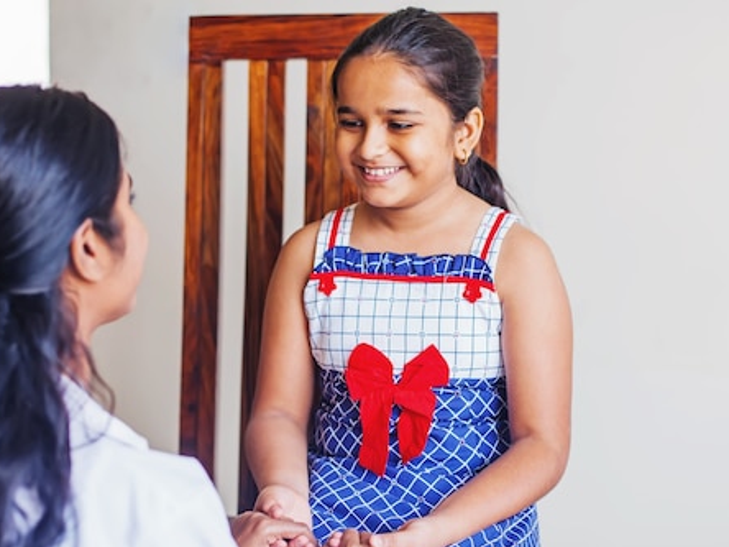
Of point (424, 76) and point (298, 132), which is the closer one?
point (424, 76)

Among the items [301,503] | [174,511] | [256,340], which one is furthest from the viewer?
[256,340]

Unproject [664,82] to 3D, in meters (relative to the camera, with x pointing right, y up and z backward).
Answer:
(0.43, 0.28, -1.76)

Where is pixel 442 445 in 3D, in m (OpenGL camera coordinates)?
(0.09, -0.20, -1.39)

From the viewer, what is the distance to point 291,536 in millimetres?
1240

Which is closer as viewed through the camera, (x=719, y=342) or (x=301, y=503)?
(x=301, y=503)

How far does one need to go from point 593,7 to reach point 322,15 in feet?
1.36

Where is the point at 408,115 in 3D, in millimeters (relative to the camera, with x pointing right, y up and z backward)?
(50, 181, -1386)

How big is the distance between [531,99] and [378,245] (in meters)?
0.46

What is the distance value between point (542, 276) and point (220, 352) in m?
0.74

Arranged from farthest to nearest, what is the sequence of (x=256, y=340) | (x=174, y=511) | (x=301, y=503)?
(x=256, y=340) → (x=301, y=503) → (x=174, y=511)

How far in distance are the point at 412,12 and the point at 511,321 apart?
379 mm

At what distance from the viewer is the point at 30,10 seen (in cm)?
449

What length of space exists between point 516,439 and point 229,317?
2.34 feet

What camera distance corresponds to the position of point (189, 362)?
5.56 ft

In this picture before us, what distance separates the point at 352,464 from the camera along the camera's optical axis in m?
1.41

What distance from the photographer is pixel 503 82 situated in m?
1.81

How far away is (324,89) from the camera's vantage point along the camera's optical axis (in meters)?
1.64

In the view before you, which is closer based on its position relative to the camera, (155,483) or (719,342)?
(155,483)

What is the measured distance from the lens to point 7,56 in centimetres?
446

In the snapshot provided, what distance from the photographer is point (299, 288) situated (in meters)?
1.49

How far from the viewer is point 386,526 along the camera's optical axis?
133 centimetres

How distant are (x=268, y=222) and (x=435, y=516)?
0.56m
